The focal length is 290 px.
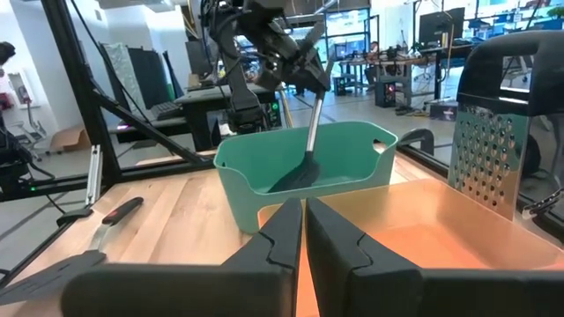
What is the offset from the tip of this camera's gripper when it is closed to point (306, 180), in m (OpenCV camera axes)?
(0.037, 0.018, 0.403)

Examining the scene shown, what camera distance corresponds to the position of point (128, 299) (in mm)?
35

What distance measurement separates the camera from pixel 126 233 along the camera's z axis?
0.491 m

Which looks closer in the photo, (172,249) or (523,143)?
(523,143)

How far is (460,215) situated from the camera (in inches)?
14.23

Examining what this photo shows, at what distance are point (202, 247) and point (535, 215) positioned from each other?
0.448 m

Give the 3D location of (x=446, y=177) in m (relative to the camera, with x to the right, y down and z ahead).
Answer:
(0.316, 0.032, 0.537)

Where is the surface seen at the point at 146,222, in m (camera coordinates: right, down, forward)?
(-0.244, 0.114, 0.520)

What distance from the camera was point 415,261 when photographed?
1.122 feet

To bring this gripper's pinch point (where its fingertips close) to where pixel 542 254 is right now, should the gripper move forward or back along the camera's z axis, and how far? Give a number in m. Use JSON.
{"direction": "forward", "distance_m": 0.156}

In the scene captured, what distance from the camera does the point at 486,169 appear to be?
0.327 metres

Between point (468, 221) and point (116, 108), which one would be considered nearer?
point (468, 221)

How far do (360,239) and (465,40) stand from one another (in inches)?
180.07

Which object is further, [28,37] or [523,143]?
[28,37]

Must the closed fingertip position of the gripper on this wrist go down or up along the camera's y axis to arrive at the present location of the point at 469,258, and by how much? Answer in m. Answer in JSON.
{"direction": "down", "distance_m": 0.098}

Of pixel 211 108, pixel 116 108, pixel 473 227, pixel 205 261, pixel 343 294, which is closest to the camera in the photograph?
pixel 343 294

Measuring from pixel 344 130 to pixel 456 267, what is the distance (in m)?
0.323

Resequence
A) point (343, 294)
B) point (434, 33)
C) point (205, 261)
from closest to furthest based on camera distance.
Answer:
point (343, 294)
point (205, 261)
point (434, 33)

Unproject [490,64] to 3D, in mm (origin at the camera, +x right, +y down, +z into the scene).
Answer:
(245, -111, 327)

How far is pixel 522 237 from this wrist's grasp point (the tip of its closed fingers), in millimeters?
300

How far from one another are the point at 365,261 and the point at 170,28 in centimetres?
570.2

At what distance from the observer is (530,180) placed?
12.30 inches

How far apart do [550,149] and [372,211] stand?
7.98 inches

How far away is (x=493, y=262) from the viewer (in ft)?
1.045

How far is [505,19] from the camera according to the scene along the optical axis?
4135 mm

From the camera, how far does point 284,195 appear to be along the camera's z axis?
1.320 feet

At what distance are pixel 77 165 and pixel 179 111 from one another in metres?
3.033
